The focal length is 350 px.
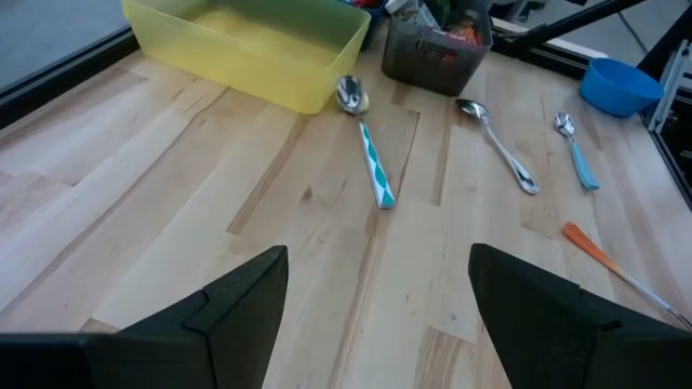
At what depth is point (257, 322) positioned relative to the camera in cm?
8.0

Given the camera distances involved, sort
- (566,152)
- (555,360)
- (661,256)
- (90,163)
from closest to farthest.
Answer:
(555,360) < (90,163) < (661,256) < (566,152)

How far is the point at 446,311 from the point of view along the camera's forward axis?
282 millimetres

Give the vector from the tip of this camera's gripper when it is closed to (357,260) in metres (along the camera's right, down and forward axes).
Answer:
(-0.003, 0.034, 0.187)

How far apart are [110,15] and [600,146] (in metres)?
2.500

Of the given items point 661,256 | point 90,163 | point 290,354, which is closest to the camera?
point 290,354

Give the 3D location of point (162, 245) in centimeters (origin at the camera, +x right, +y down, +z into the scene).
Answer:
(-14.5, 3.7, 27.1)

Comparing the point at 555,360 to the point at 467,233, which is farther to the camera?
the point at 467,233

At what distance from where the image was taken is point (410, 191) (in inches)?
14.27

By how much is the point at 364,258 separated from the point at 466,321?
9.6 centimetres

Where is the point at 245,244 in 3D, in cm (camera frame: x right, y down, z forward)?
(-8.4, 3.8, 28.6)

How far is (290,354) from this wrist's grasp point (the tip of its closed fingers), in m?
0.164

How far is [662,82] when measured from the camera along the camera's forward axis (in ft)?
1.898

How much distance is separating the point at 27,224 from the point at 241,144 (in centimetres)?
18.1

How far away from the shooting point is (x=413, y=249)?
316 millimetres

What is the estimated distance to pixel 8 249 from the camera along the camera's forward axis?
24.7 cm

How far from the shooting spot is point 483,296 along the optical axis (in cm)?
9.8

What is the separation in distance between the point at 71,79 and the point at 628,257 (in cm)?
61.1

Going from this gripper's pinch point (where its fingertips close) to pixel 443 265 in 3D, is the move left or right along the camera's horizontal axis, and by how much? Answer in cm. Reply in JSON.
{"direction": "right", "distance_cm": 7.4}

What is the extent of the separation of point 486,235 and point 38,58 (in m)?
2.161

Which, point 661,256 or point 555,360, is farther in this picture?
point 661,256

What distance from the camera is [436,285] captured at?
0.296m

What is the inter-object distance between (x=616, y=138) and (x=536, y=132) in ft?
0.468

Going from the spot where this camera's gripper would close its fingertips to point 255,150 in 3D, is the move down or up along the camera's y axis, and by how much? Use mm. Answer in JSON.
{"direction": "up", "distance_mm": 67}

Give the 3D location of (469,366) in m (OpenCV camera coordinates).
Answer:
(0.089, 0.125, 0.256)

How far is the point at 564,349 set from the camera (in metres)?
0.067

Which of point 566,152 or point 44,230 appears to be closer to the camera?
point 44,230
